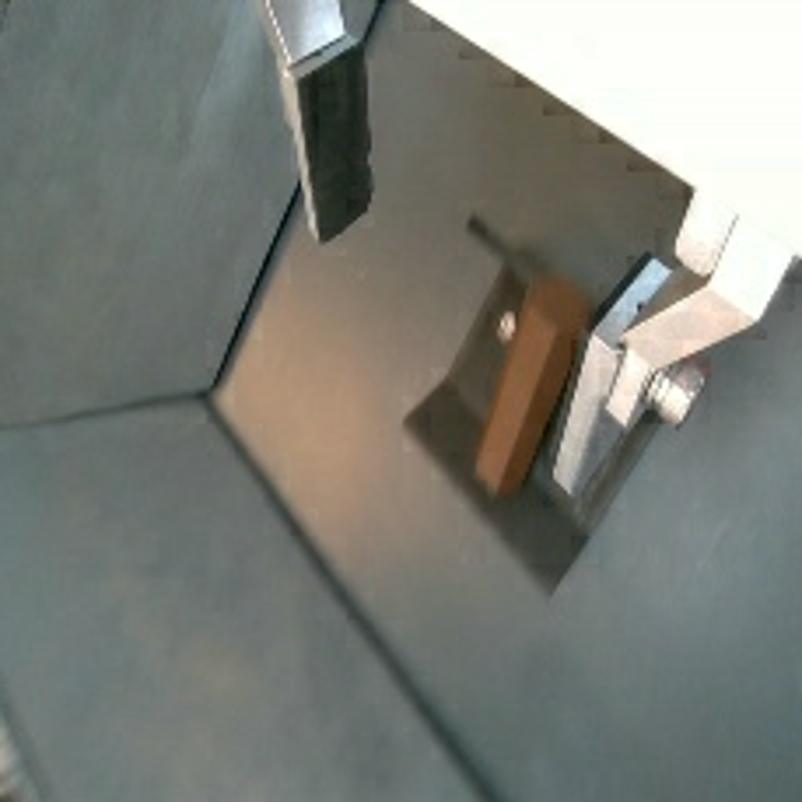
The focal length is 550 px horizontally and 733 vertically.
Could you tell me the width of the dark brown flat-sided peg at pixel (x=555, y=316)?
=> ~0.030 metres.
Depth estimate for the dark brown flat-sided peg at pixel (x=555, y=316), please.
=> ~0.256 metres.
